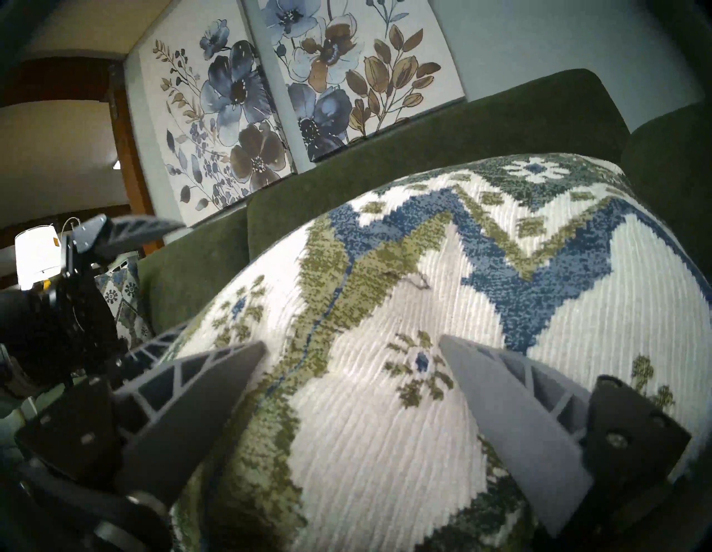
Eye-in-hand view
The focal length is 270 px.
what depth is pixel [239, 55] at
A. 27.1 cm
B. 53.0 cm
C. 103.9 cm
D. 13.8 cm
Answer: C. 103.9 cm
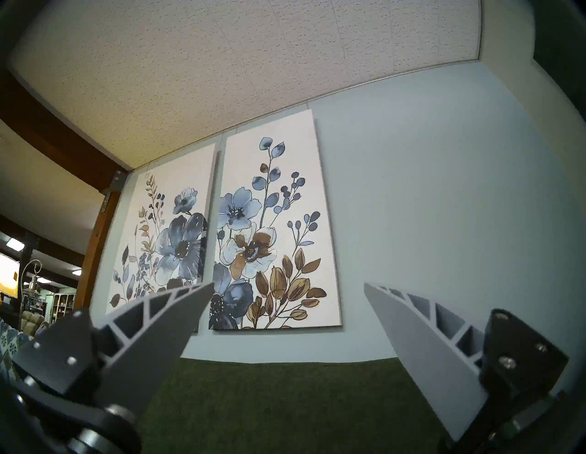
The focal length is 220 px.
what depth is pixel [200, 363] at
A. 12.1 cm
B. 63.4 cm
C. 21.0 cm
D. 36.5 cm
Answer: B. 63.4 cm
